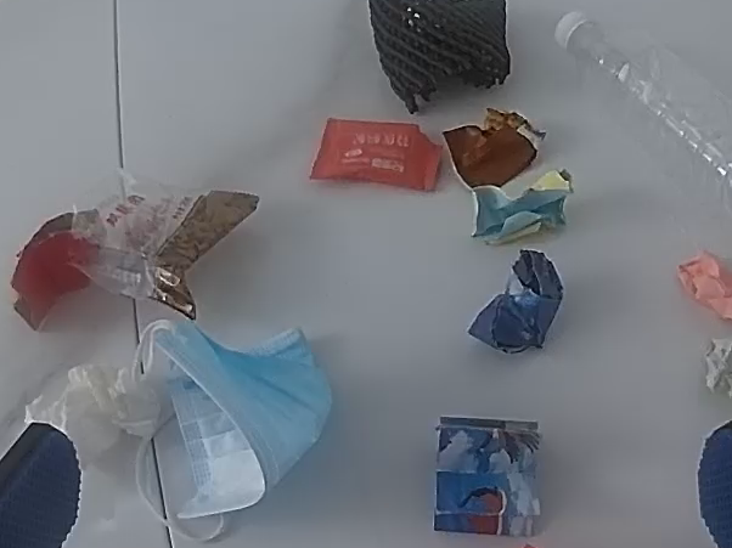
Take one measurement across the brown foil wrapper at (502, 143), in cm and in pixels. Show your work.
Real size ≈ 6.2 cm
Opposite edges: (455, 168), (535, 127)
Apparent size = √((535 - 455)² + (168 - 127)²) = 90 px
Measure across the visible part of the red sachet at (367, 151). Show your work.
Real size ≈ 8.6 cm
Opposite edges: (318, 147), (442, 159)
Apparent size = √((442 - 318)² + (159 - 147)²) = 125 px
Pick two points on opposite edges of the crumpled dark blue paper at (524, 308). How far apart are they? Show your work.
Real size ≈ 5.6 cm
Opposite edges: (497, 349), (554, 264)
Apparent size = √((554 - 497)² + (349 - 264)²) = 102 px
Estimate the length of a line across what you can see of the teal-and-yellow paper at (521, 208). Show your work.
Real size ≈ 6.1 cm
Opposite edges: (475, 219), (568, 199)
Apparent size = √((568 - 475)² + (219 - 199)²) = 95 px
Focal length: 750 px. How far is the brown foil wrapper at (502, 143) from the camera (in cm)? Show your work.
Depth = focal length × real size / apparent size = 750 × 6.2 / 90 = 51.7 cm
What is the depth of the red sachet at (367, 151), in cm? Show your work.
Depth = focal length × real size / apparent size = 750 × 8.6 / 125 = 51.6 cm
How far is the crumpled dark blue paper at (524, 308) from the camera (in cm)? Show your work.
Depth = focal length × real size / apparent size = 750 × 5.6 / 102 = 41.2 cm
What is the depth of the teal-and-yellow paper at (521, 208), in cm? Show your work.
Depth = focal length × real size / apparent size = 750 × 6.1 / 95 = 48.2 cm
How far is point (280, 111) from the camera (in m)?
0.564
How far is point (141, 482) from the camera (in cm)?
37.9
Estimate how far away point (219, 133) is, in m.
0.555
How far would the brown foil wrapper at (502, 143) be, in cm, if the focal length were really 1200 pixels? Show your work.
Depth = focal length × real size / apparent size = 1200 × 6.2 / 90 = 82.7 cm
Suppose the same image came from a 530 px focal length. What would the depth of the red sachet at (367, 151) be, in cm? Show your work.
Depth = focal length × real size / apparent size = 530 × 8.6 / 125 = 36.5 cm
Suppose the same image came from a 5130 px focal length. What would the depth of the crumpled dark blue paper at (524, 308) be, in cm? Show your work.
Depth = focal length × real size / apparent size = 5130 × 5.6 / 102 = 281.6 cm
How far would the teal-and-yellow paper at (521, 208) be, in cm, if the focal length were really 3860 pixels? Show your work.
Depth = focal length × real size / apparent size = 3860 × 6.1 / 95 = 247.9 cm
